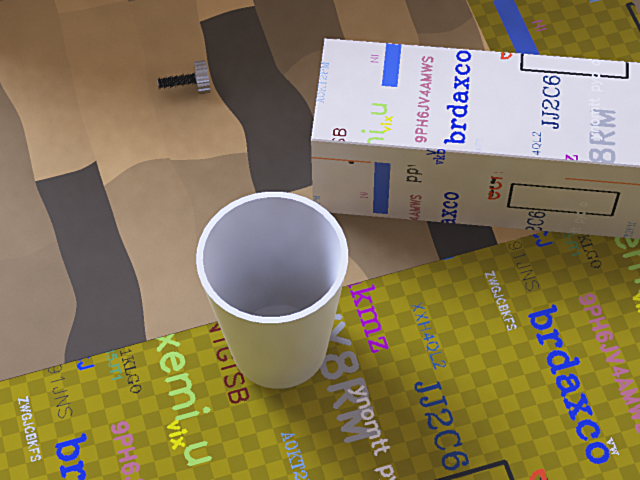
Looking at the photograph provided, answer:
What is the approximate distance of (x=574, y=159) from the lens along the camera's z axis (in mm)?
752

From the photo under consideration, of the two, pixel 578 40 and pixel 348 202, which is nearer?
pixel 348 202

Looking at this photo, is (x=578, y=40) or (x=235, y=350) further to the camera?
(x=578, y=40)

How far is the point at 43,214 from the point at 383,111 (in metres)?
0.201

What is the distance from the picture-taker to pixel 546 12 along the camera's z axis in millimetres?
892

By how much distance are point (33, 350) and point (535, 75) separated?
0.301m

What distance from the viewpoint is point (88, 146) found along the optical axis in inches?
33.28

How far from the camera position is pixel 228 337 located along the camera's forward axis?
0.726 meters

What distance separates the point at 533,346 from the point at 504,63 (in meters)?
0.150

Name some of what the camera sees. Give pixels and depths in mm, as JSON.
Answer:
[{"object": "cup", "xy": [274, 278], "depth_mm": 768}]

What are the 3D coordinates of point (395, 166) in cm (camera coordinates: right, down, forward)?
(3.9, -3.8, 77.3)

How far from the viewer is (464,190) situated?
786 millimetres

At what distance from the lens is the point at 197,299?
79.4 cm

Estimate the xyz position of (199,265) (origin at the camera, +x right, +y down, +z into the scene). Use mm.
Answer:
(-57, 12, 696)

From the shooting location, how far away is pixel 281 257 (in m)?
0.754

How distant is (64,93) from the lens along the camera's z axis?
86.5 cm

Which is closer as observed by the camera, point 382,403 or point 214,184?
point 382,403

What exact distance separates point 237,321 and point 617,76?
0.248 m
